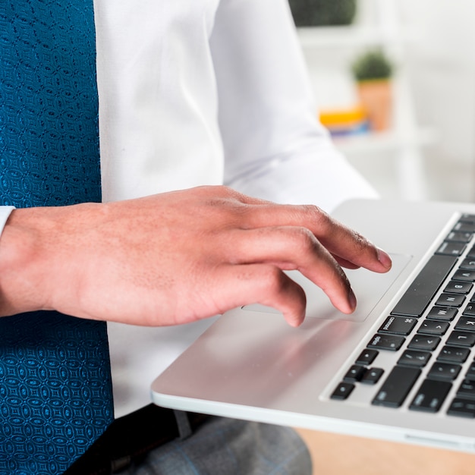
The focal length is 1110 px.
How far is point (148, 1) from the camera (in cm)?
81.0
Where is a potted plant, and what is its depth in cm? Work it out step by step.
Position in the image: (375, 86)
Endpoints: (369, 50), (381, 130)
Size in the image = √((381 − 369)² + (130 − 50)²) = 81 px
Physical size ≈ 15.6 cm
Distance from the camera = focal length × physical size / size in the image = 1110 × 15.6 / 81 = 213.8 cm
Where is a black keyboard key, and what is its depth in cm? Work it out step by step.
Position in the image: (425, 286)
Endpoints: (401, 314), (449, 256)
Size in the image = √((449 − 401)² + (314 − 256)²) = 75 px
Physical size ≈ 5.1 cm
Distance from the camera = focal length × physical size / size in the image = 1110 × 5.1 / 75 = 75.5 cm
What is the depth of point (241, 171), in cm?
99.3
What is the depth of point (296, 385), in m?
0.650
